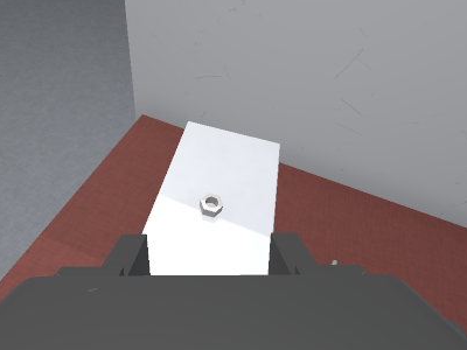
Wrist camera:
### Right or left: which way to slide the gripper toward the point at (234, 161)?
Right

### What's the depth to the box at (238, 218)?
21.4 cm

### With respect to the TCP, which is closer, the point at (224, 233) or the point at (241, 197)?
The point at (224, 233)

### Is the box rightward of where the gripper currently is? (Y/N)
Y

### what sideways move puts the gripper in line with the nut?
0.4 cm to the right

